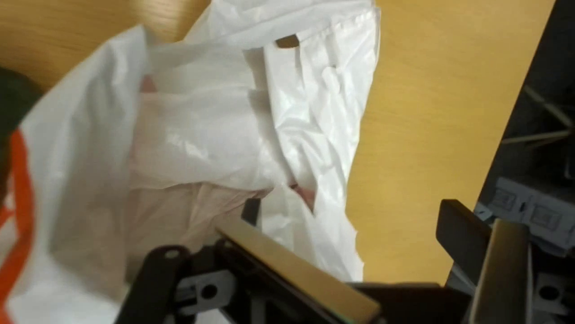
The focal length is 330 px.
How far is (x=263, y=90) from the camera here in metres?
0.289

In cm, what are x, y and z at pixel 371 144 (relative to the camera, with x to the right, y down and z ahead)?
(10.1, -2.3, 40.6)

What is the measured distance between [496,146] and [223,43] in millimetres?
499

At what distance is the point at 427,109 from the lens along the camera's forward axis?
1.428 feet

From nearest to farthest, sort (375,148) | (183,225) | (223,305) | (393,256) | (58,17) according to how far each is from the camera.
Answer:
(223,305) → (58,17) → (183,225) → (375,148) → (393,256)

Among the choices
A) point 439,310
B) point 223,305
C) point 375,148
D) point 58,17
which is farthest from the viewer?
point 375,148

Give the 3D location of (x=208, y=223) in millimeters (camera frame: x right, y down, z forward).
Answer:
(-72, 53, 291)

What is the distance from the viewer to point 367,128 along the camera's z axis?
0.393 m

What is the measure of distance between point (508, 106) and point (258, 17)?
464mm

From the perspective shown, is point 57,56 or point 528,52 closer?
point 57,56

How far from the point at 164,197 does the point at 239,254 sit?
0.655 ft

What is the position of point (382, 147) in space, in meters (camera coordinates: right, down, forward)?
(0.119, -0.020, 0.418)

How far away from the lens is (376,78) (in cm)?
37.3

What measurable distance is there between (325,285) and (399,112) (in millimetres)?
364

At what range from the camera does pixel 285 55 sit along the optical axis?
10.72 inches

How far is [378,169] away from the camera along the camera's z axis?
0.429 metres

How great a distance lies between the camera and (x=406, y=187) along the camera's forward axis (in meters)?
0.472

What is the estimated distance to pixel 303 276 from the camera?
86 mm

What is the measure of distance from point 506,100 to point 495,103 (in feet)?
0.094

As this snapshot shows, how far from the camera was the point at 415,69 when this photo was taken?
397 millimetres

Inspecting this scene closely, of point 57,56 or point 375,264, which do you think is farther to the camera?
point 375,264

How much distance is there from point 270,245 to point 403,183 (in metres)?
0.399

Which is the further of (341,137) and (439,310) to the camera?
(341,137)
